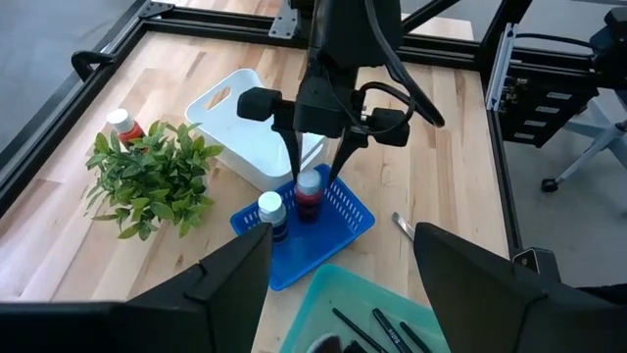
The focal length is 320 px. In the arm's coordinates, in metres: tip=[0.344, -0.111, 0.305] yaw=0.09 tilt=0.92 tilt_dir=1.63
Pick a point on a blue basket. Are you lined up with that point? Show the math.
Blue basket: at (345, 205)
Spot straight below the gripper: (316, 340)
Offset right in the image ≈ 0.039 m
Offset up in the image ≈ 0.167 m
Image right, in the arm's axes = (cos(yaw), sin(yaw)) = (cos(0.09), sin(0.09)) = (0.996, 0.090)
Image up, in the arm's axes = (-sin(yaw), cos(yaw)) = (-0.090, 0.996)
Move = offset right × image right + offset up × image up = 0.039 × (0.996, 0.090) + 0.167 × (-0.090, 0.996) = (0.024, 0.170) m
Target = tip + move = (0.344, -0.111) + (0.024, 0.170) = (0.368, 0.059) m
Distance to move = √(0.024² + 0.170²) = 0.172 m
Lined up (within 0.02 m)? 0.172 ≥ 0.02, so no
